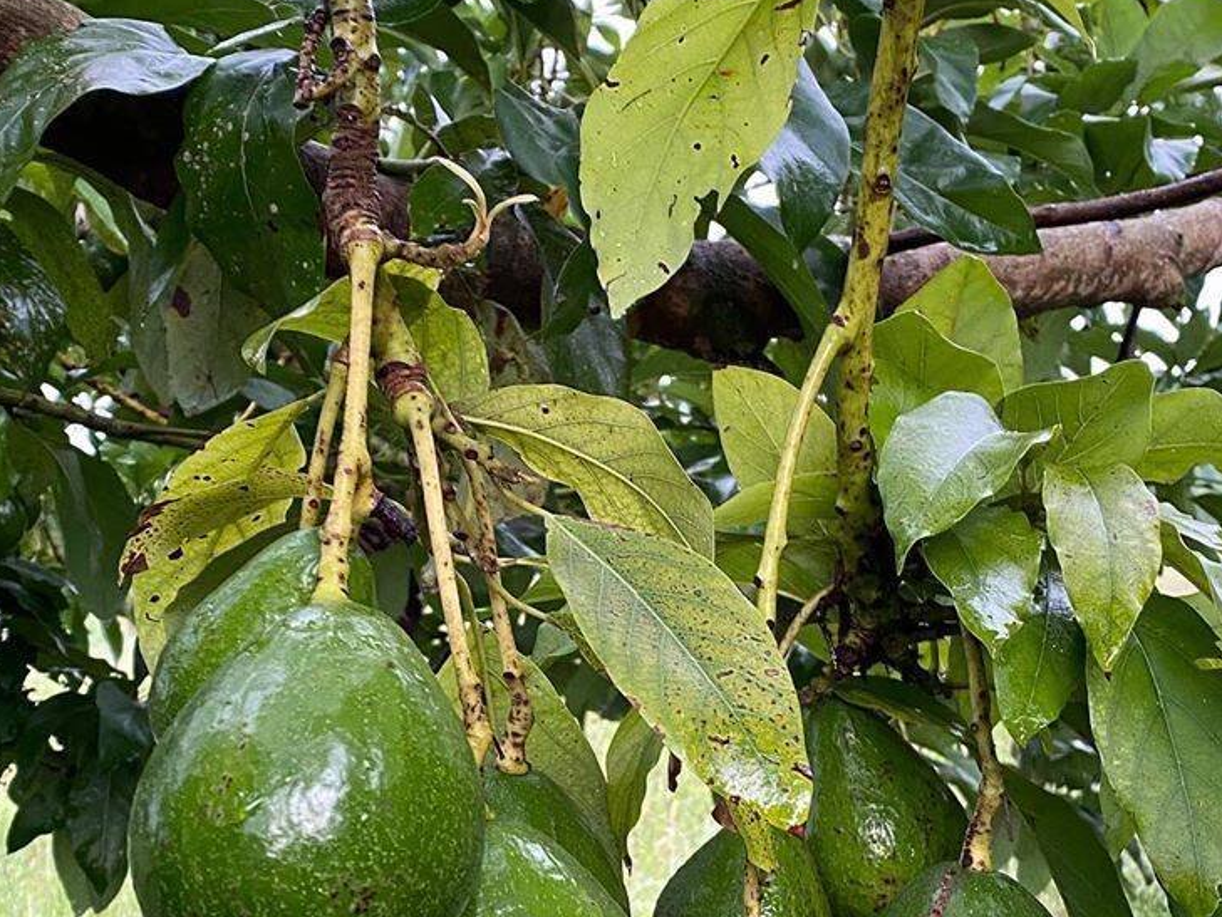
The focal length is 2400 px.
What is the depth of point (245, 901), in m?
0.655
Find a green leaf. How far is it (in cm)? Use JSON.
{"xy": [704, 88], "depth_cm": 84.7}
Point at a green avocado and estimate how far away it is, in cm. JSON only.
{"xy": [309, 818], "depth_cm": 65.7}
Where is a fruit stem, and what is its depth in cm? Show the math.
Location: (434, 503)
Edge pixels: (384, 282), (481, 760)
Size in the image = √((481 - 384)² + (760 - 282)²) = 488 px
True size ≈ 14.2 cm
Depth = focal length · true size / size in the image = 2400 · 14.2 / 488 = 69.8 cm
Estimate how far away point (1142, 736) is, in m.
0.823
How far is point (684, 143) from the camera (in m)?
0.848
